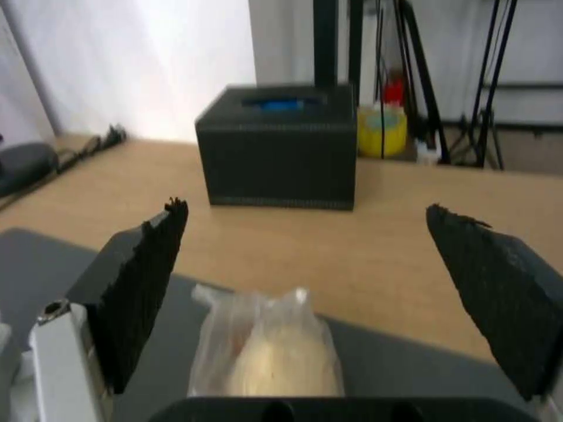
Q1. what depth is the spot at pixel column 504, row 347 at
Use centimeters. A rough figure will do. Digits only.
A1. 8

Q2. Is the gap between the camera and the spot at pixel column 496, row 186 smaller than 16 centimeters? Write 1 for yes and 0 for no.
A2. 0

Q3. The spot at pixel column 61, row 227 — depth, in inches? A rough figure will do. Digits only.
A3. 16

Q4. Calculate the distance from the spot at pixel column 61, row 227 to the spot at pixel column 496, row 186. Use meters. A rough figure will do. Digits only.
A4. 0.60

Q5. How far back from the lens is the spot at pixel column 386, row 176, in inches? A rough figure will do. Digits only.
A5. 16

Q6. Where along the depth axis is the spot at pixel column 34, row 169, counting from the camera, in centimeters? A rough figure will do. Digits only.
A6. 49

